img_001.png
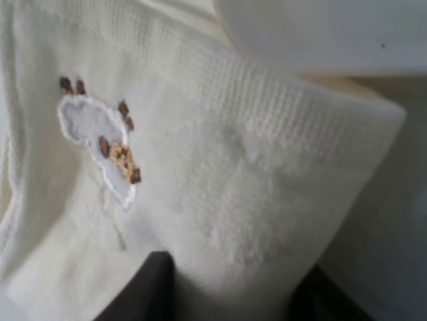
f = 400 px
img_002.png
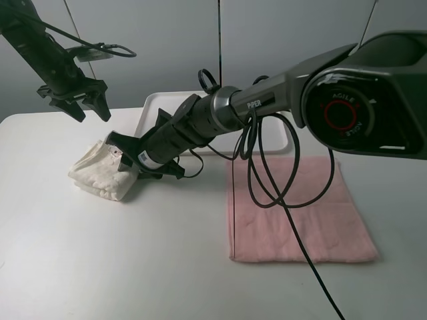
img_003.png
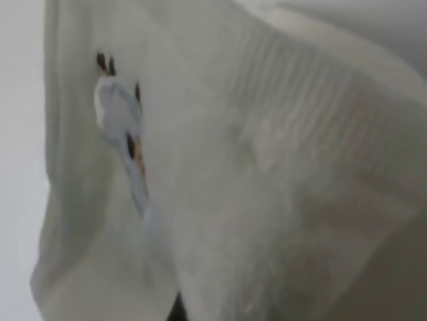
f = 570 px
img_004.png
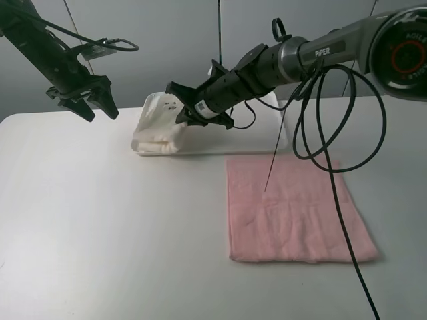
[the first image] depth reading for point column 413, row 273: 10.2 cm.
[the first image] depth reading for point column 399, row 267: 10.4 cm.
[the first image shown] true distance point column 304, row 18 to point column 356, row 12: 1.5 cm.
